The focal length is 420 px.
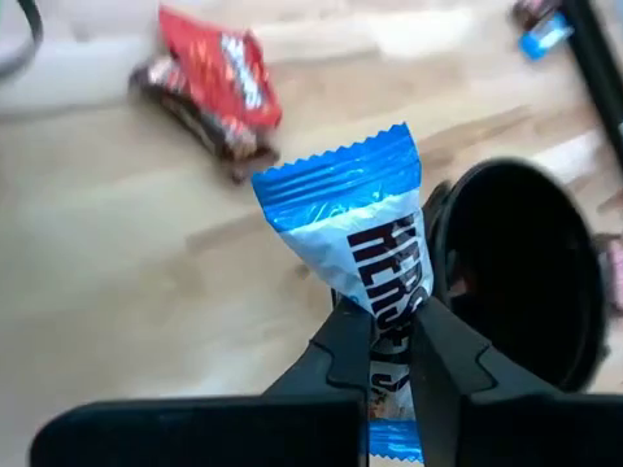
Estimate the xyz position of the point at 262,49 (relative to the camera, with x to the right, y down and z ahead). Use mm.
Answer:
(-35, -136, 317)

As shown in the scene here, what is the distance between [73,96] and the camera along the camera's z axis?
256 mm

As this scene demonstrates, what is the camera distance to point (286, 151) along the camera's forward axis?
30.9 cm

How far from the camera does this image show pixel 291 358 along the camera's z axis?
0.910ft

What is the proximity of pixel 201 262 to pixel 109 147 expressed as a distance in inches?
3.39

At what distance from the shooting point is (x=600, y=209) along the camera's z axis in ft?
1.566

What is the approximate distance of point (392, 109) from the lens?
0.363m

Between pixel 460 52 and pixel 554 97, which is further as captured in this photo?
pixel 554 97

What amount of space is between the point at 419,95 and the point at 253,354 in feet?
0.887

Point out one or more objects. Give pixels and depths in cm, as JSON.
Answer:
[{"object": "blue-and-white candy bar", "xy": [360, 240], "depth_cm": 8.4}]

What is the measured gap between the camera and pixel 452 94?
40.1 centimetres

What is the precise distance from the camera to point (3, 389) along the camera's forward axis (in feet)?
0.702

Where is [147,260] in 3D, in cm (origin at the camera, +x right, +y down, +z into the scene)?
(-9.5, 1.6, 25.3)

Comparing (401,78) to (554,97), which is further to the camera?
(554,97)

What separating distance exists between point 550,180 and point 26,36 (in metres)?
0.322

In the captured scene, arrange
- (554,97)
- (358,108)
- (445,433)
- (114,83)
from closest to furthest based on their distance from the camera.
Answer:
(445,433), (114,83), (358,108), (554,97)

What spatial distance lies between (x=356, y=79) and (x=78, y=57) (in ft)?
0.651

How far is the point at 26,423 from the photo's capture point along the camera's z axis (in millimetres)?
215
